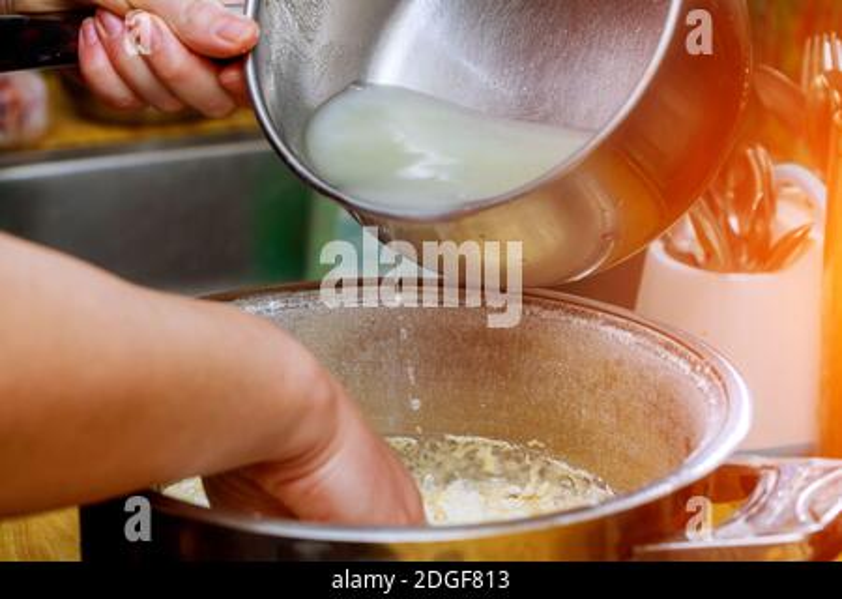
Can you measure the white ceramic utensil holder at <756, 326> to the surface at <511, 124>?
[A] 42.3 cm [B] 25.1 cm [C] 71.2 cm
B

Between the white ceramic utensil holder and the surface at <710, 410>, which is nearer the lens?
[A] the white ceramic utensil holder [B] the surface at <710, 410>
B

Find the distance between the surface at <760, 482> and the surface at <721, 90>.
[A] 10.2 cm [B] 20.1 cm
B

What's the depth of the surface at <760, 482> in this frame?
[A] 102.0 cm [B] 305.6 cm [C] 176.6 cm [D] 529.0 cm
A

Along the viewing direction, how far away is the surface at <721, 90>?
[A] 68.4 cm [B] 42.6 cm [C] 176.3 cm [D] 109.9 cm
D

